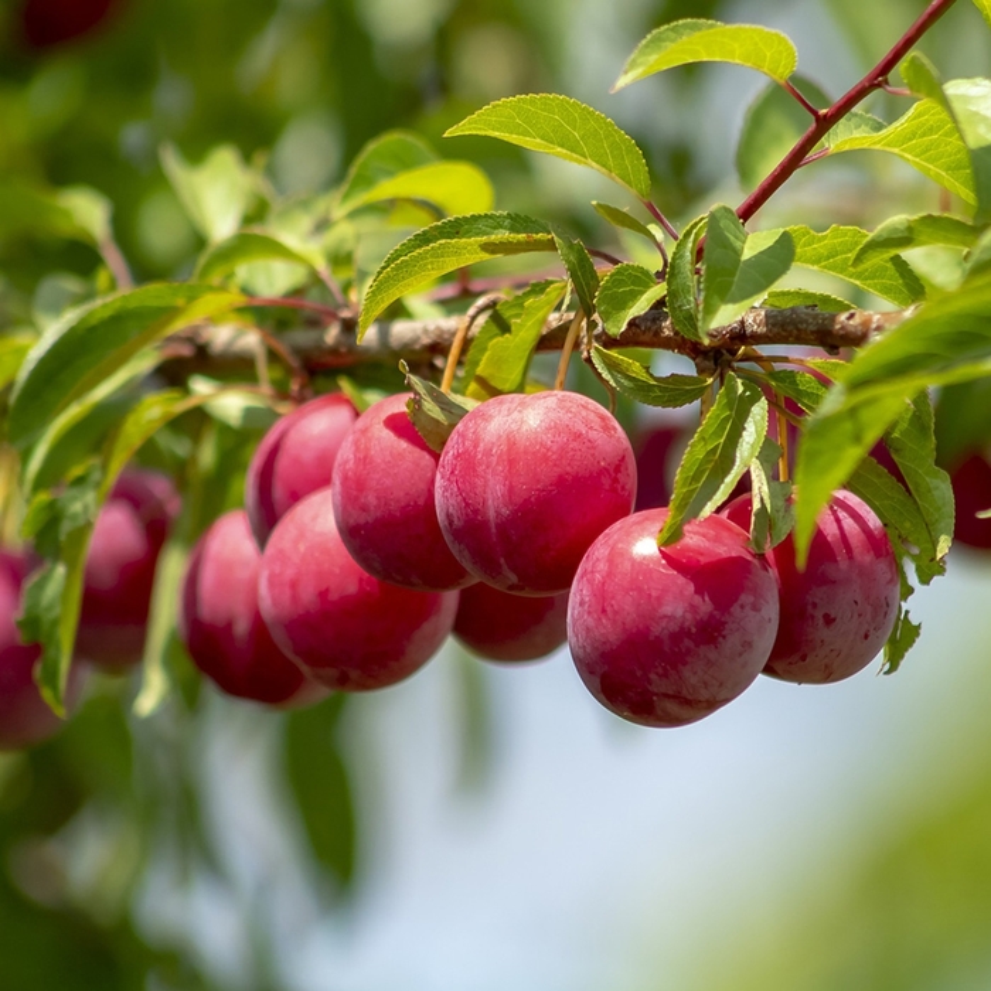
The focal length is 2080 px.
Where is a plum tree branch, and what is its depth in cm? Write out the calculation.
Location: (554, 336)
Edge pixels: (169, 347), (905, 313)
Apparent span = √((905 - 169)² + (347 - 313)²) = 737 px
Physical span ≈ 14.6 cm
Depth = focal length · physical span / apparent span = 2080 · 14.6 / 737 = 41.2 cm
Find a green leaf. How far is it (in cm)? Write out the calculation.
Location: (101, 348)
Edge pixels: (10, 408), (214, 286)
Apparent span = √((214 - 10)² + (408 - 286)²) = 238 px
Physical span ≈ 4.8 cm
Depth = focal length · physical span / apparent span = 2080 · 4.8 / 238 = 41.9 cm
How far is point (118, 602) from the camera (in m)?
0.495
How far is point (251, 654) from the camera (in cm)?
43.1
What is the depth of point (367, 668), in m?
0.390
